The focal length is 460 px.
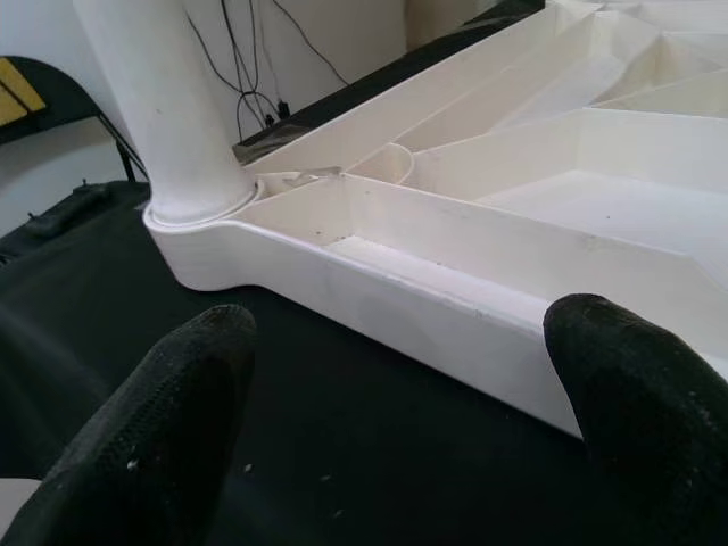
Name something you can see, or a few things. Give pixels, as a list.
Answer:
- pale wall (340,33)

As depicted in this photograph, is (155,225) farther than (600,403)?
Yes

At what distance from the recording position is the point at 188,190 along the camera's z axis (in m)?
0.217

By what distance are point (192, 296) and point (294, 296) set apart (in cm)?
7.1

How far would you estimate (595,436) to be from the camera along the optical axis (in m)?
0.082

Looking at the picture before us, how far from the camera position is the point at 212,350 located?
7.8 centimetres

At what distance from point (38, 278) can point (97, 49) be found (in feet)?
0.595

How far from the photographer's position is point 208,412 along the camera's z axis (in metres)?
0.073

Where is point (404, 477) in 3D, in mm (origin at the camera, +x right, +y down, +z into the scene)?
(13, 66, 144)

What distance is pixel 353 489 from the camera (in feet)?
0.470

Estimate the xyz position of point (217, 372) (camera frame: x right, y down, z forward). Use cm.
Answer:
(-2.4, 1.8, 7.7)

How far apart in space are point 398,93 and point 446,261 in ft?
0.454

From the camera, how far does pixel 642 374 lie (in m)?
0.070

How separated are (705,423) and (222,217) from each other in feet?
0.662

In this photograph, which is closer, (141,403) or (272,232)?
(141,403)

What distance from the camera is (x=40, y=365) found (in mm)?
254

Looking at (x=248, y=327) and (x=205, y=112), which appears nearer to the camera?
(x=248, y=327)

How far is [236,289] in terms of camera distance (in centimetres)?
24.4
